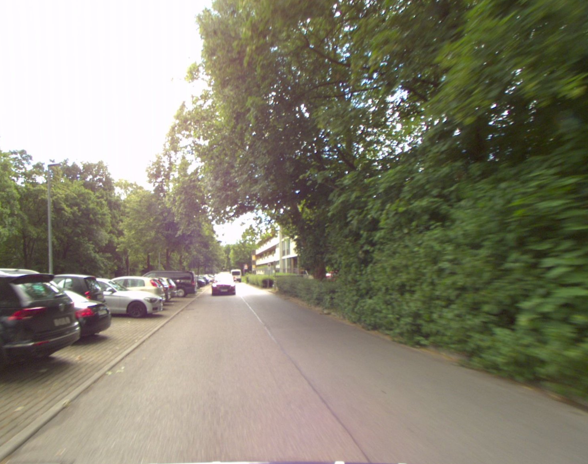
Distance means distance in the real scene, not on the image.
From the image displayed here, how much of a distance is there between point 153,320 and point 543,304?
1124cm

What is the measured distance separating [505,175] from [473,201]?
95cm

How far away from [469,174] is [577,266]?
287cm

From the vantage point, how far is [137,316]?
39.0ft

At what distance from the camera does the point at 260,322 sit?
1175 cm

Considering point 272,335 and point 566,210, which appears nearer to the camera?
point 566,210

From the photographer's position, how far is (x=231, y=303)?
19.6 meters

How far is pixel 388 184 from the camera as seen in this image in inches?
326

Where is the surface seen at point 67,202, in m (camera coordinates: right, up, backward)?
(-20.55, 2.88, -30.04)

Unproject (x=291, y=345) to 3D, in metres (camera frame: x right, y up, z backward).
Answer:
(-0.11, -2.53, -8.01)

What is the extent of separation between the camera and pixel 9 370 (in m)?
4.17

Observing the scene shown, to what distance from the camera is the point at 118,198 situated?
39.2m

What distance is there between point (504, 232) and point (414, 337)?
257cm

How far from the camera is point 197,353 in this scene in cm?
722

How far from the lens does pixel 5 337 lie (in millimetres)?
4199

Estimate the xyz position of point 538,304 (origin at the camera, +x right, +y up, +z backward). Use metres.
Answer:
(2.78, -0.91, -4.96)

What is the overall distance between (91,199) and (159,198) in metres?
8.28

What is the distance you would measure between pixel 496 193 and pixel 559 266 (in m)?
2.03

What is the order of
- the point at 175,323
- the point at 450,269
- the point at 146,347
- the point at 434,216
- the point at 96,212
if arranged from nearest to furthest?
the point at 450,269 → the point at 434,216 → the point at 146,347 → the point at 175,323 → the point at 96,212

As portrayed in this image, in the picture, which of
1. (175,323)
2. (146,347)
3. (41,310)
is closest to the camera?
(41,310)

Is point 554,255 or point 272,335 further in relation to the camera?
point 272,335

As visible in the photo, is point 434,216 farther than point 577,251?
Yes

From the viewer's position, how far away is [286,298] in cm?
2138
